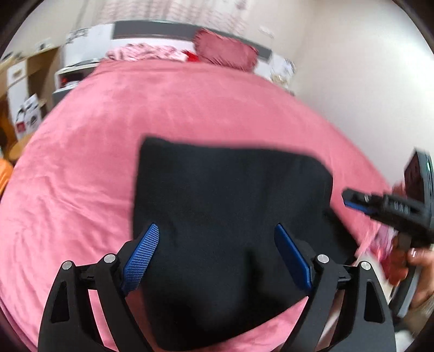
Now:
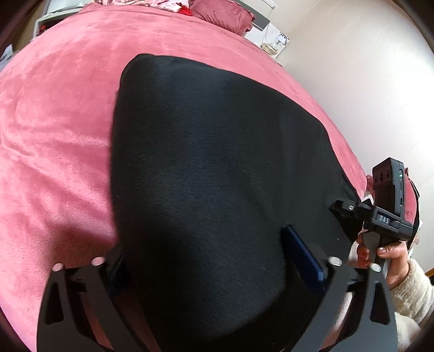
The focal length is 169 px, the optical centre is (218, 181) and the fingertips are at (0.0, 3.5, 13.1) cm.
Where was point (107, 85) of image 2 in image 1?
[128, 162]
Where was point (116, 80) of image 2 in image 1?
[134, 156]
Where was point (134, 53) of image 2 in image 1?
[145, 128]
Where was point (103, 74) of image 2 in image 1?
[124, 151]
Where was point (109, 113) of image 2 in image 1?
[131, 184]
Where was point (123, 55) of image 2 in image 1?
[137, 129]
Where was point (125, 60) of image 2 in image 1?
[139, 136]
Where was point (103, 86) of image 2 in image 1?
[125, 162]
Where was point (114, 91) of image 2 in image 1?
[133, 166]
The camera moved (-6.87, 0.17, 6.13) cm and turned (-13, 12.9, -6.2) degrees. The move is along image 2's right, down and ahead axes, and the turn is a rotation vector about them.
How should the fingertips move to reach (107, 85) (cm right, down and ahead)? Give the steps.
In image 1: (128, 162)
Lens distortion: too large to triangulate
Depth ≈ 12.4 cm
Right of the camera ≈ -11.4 cm
Down from the camera ≈ -9.8 cm
Offset = (right, down, depth) − fingertips = (-11.4, -9.8, 12.4) − (0.0, 3.5, 13.1) = (-11.4, -13.3, -0.7) cm
Would the fingertips close on that exact spot? no
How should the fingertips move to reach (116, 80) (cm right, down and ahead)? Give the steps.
In image 1: (134, 156)
Lens distortion: too large to triangulate
Depth ≈ 13.3 cm
Right of the camera ≈ -11.0 cm
Down from the camera ≈ -11.0 cm
Offset = (right, down, depth) − fingertips = (-11.0, -11.0, 13.3) − (0.0, 3.5, 13.1) = (-11.0, -14.5, 0.2) cm
Would the fingertips close on that exact spot? no
